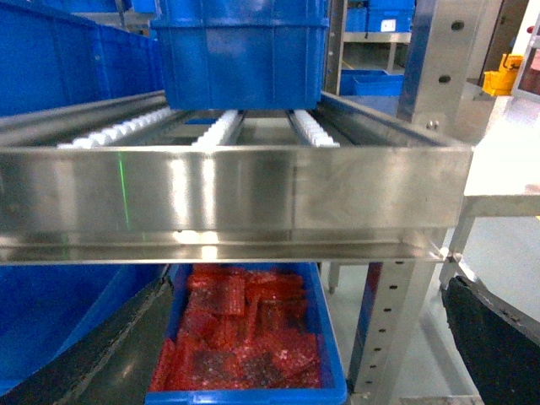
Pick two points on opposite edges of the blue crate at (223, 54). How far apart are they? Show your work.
True span ~ 31.9 cm
Endpoints: (161, 54), (322, 54)
Span in the image = 322 - 161 = 161 px
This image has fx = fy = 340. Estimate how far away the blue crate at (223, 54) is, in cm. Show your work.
Depth = focal length * true span / span in the image = 340 * 31.9 / 161 = 67.4 cm
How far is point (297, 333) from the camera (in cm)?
71.4
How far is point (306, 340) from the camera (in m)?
0.69
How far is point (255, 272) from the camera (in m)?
0.90
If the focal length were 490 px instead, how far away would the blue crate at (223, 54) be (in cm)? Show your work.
Depth = focal length * true span / span in the image = 490 * 31.9 / 161 = 97.1 cm
